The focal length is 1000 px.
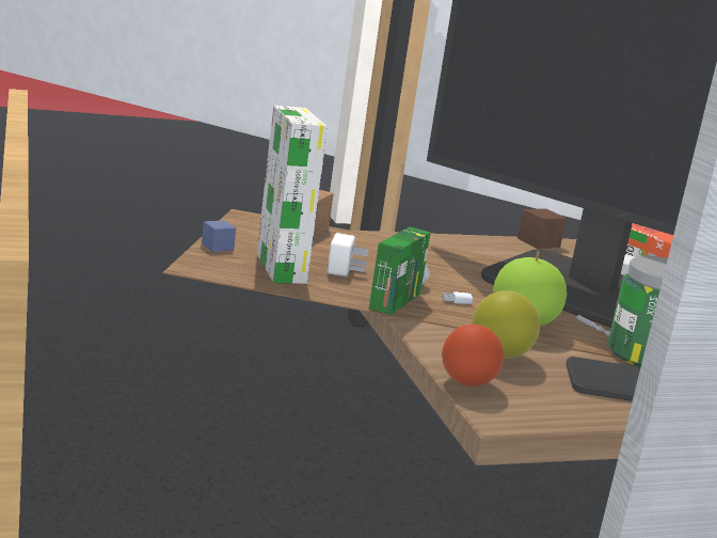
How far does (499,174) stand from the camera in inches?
49.02

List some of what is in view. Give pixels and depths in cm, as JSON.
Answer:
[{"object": "ball", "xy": [509, 320], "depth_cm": 95.1}, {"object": "monitor", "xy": [583, 83], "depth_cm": 115.6}, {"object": "cube", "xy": [219, 235], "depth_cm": 115.9}, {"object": "box", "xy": [399, 270], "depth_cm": 103.9}]

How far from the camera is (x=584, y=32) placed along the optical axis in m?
1.14

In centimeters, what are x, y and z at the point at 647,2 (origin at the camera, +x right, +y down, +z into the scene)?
(31.9, -29.4, 109.3)

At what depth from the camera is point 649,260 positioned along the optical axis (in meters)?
1.02

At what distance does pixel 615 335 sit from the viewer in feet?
3.36

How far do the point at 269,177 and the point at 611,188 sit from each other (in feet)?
1.30

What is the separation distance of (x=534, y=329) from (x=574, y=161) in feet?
0.99

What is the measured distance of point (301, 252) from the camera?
1.09m

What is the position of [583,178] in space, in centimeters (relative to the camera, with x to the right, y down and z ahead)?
(26.6, -10.7, 117.8)

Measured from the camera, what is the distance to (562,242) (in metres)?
1.40

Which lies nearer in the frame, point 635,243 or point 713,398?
point 713,398

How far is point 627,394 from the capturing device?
932mm

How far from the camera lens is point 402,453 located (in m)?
2.40

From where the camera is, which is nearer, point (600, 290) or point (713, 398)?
point (713, 398)

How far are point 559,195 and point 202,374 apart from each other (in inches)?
64.01

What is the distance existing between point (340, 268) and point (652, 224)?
0.36 meters
